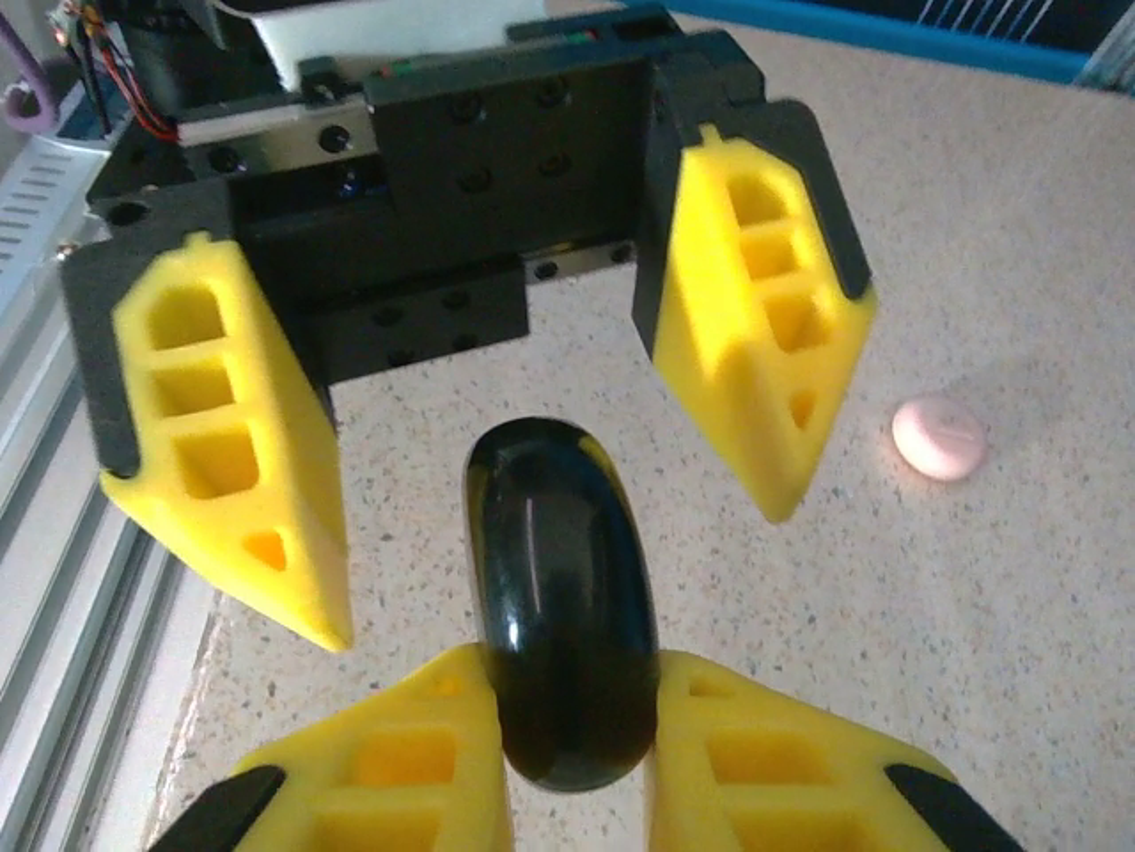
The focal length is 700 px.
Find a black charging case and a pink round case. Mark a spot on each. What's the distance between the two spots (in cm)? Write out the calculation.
Black charging case: pixel (561, 604), depth ~ 7.4 cm
Pink round case: pixel (940, 435), depth ~ 35.6 cm
Gap across the image ~ 19.3 cm
Depth gap = 35.6 - 7.4 = 28.2 cm
Straight-line distance = sqrt(gap across the image**2 + depth gap**2) = sqrt(19.3**2 + 28.2**2) = 34.2 cm
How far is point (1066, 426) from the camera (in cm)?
40.3
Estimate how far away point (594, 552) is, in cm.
7.7
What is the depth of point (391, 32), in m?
0.13
